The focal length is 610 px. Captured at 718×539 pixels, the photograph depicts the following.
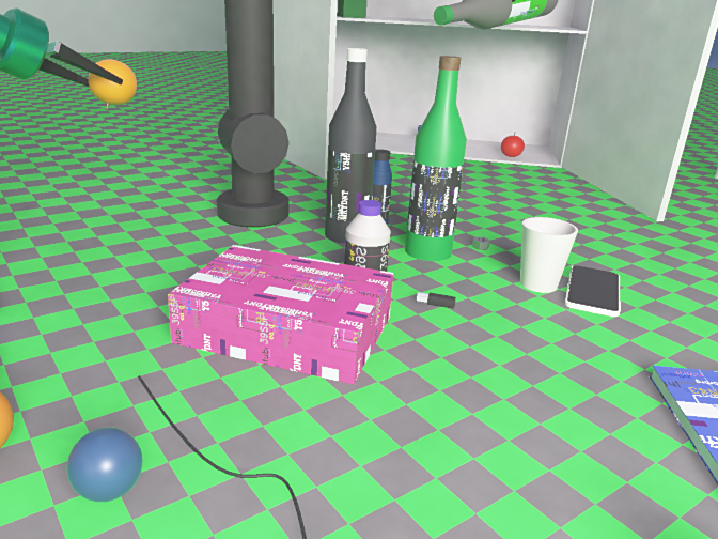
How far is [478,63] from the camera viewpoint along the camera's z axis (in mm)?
1709

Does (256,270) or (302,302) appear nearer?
(302,302)

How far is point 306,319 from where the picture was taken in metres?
0.643

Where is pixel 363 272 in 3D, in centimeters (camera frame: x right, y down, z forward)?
(0.5, 0.3, 76.0)

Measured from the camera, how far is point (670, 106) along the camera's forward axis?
45.84 inches

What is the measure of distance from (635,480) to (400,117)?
4.602 ft

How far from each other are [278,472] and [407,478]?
0.365 ft

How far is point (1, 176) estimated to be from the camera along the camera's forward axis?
4.070 ft

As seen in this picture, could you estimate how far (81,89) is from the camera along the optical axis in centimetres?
228.6

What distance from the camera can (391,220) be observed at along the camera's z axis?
113.1cm

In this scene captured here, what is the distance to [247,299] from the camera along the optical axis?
674 mm

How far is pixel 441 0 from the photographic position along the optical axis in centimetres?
165.8

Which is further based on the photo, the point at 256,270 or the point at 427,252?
the point at 427,252

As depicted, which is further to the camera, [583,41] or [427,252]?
[583,41]

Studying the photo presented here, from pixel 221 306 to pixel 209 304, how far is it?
0.014 m

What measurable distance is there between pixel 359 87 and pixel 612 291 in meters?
0.476

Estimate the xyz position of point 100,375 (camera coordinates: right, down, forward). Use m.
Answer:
(-0.272, 0.112, 0.636)
